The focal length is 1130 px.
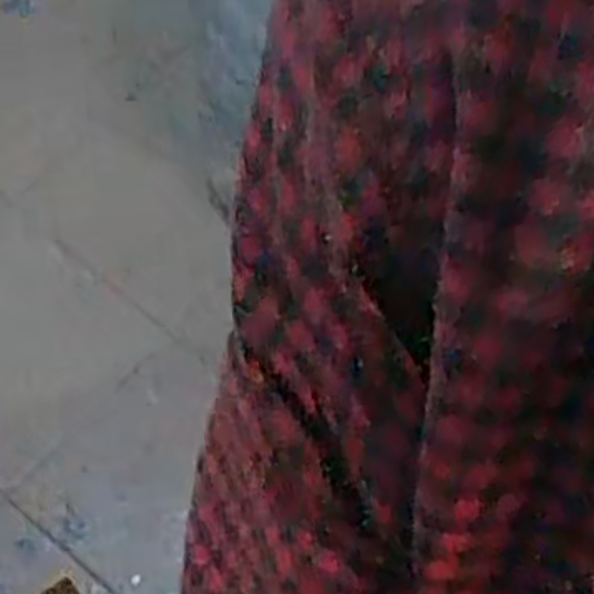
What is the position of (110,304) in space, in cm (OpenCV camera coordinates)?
(-22.2, 1.1, 135.2)

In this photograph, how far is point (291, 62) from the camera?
0.662 ft

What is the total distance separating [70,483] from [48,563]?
0.097m

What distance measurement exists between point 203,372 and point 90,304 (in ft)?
0.526

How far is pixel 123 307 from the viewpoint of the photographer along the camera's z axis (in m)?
1.350

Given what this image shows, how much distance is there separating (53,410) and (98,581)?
212 mm

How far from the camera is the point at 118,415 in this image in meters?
1.352

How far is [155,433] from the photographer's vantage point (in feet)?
4.452

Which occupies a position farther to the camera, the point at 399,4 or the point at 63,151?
the point at 63,151

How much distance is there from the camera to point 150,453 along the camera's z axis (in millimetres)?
1357

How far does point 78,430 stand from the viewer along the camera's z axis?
4.432ft

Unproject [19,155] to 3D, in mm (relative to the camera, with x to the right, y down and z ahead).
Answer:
(-322, -160, 1341)

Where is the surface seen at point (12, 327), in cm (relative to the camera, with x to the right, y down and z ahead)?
(-33.2, 3.7, 132.4)

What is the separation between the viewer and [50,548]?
129.7 cm

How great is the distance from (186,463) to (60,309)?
0.235 m

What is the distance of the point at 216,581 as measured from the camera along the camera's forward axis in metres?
0.271

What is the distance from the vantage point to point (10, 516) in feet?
4.314

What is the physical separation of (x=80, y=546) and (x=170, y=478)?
13.3 cm
